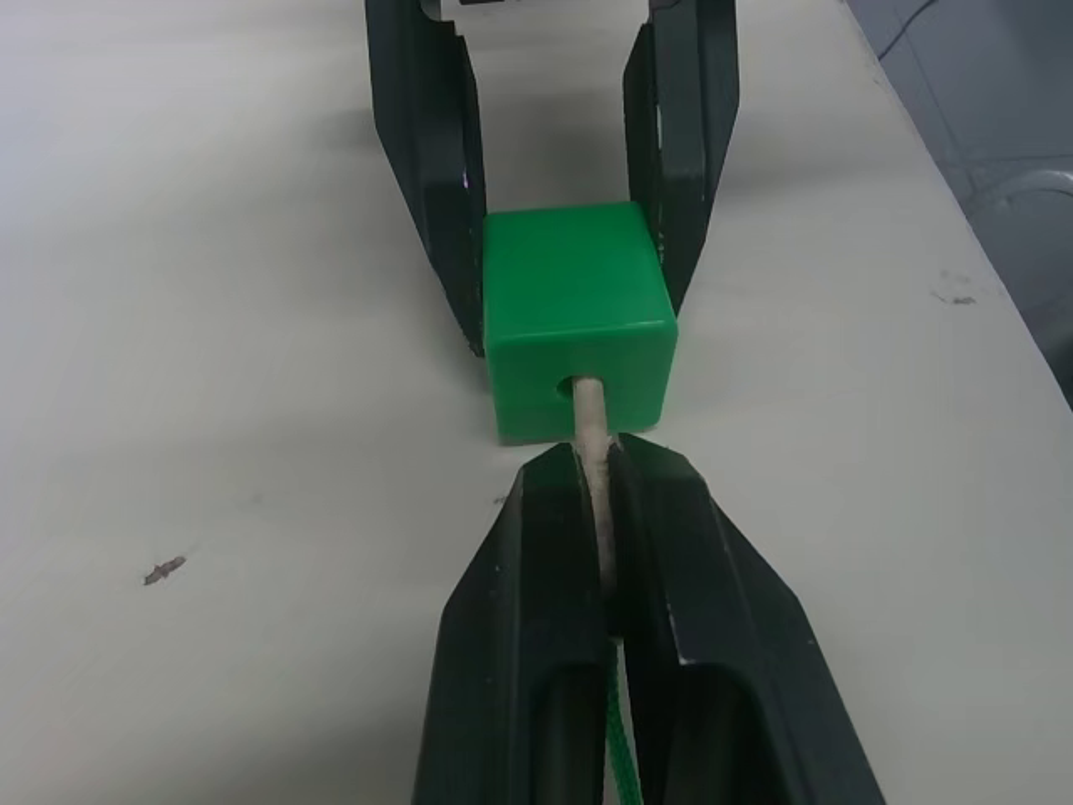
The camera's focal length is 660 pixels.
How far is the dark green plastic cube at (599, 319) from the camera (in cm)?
10.0
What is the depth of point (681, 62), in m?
0.107
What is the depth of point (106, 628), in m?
0.109
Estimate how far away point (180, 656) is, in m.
0.106
